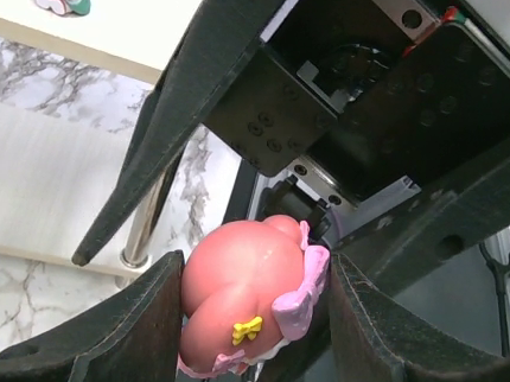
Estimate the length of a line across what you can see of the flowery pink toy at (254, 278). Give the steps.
Physical span ≈ 4.0 cm
Edges: (251, 363), (257, 222)
Span in pixels = √((257 − 251)² + (363 − 222)²) = 141 px
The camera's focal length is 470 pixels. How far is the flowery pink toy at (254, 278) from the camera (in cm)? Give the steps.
Depth = focal length × physical span ÷ span in pixels = 470 × 4.0 ÷ 141 = 13.3 cm
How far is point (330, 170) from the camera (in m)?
0.190
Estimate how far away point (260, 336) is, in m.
0.126
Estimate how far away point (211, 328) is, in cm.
12.0
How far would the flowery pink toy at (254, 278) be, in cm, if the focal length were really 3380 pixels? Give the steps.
Depth = focal length × physical span ÷ span in pixels = 3380 × 4.0 ÷ 141 = 95.9 cm
